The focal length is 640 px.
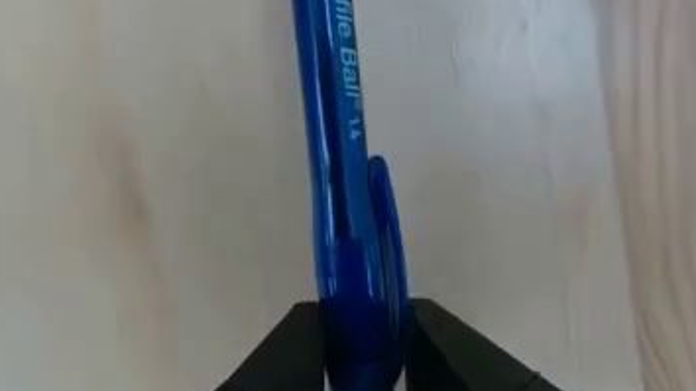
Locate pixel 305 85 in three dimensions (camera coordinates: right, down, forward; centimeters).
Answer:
(-0.7, -1.6, 9.7)

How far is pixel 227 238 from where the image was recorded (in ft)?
0.399

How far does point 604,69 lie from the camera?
119mm

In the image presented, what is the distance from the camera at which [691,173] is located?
4.79 inches

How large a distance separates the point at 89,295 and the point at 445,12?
87 millimetres

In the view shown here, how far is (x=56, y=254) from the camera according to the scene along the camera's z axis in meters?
0.121

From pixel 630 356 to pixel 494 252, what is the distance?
33mm

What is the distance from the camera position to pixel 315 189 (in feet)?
0.323

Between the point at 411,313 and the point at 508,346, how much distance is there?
3.5 cm

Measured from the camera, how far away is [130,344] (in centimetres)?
12.4

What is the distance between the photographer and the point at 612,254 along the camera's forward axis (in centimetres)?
12.3

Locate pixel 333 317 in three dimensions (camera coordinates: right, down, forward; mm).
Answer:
(-3, 19, 98)

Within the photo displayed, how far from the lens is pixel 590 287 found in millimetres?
124

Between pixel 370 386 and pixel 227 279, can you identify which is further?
pixel 227 279

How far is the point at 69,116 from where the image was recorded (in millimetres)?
118

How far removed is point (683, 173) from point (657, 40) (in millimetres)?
24

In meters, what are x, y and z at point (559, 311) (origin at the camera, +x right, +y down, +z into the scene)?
(0.039, 0.022, 0.124)

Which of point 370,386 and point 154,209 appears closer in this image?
point 370,386

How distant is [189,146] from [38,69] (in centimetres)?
3.3

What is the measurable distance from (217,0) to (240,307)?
0.058 m

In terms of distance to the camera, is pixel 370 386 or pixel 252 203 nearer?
pixel 370 386
